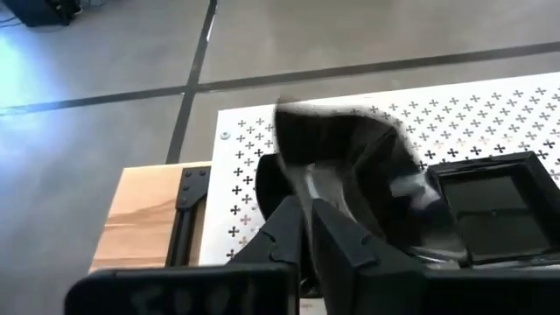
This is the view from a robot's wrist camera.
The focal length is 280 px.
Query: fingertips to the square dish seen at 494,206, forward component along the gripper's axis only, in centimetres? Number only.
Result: 4.9
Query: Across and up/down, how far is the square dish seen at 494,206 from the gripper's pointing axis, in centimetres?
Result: right by 11.4; down by 2.6
